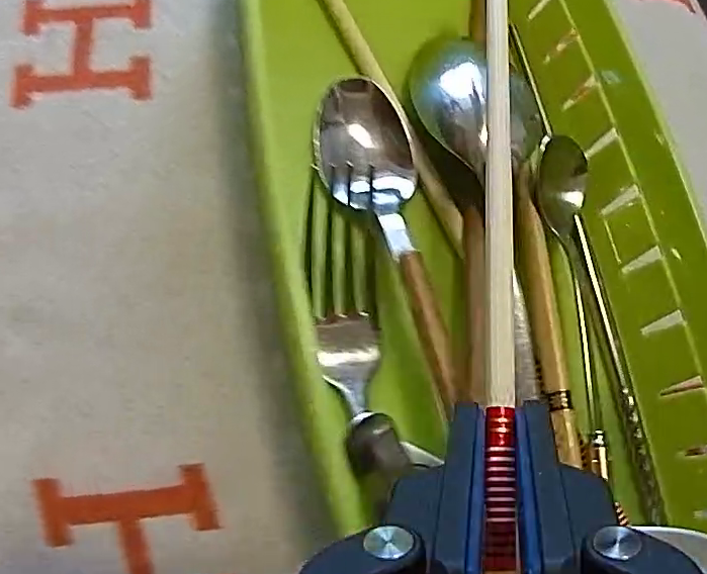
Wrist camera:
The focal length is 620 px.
Query: How far from the surface at (693, 4) is the surface at (36, 97), in cm? A rough figure will do. Leave out the unit.
Result: 31
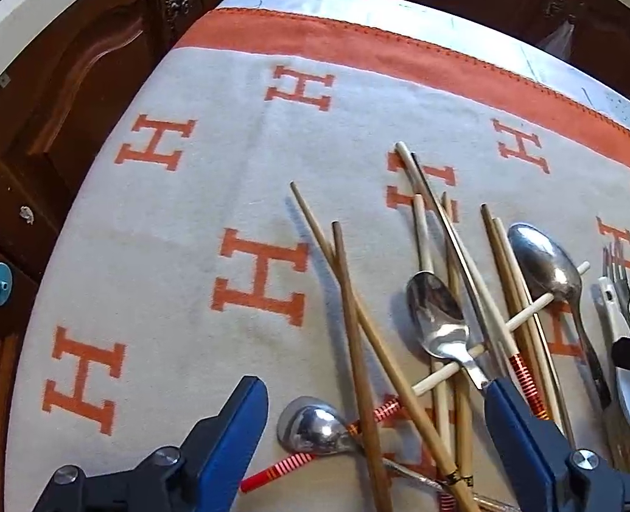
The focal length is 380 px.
Query: How far from the surface at (276, 456) is the surface at (427, 310), in cm? A rough figure will do. Leave out the unit.
Result: 10
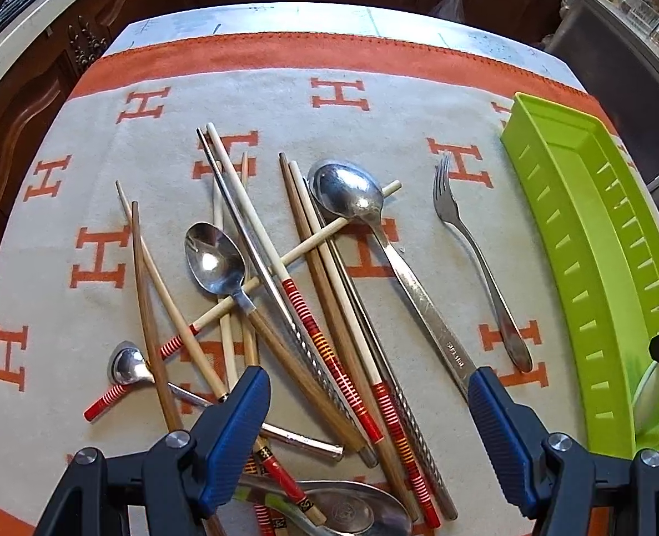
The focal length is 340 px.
Query: How far from the surface at (433, 306) is the surface at (453, 33), in cm? A rough figure will do. Leave out the unit.
Result: 38
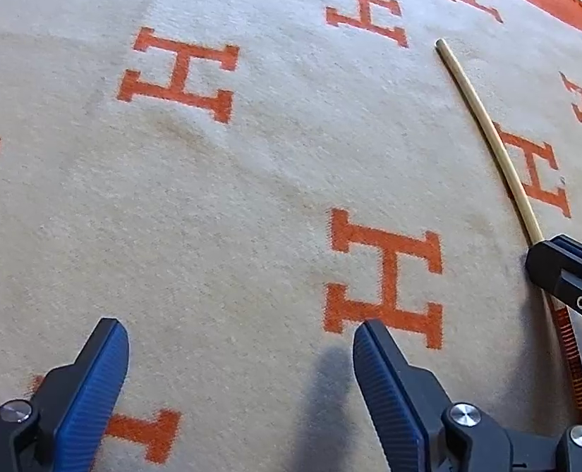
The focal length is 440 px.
Query: How far from the surface at (561, 212) is the surface at (209, 299), in cm? A rough figure will do. Leave out the unit.
Result: 18
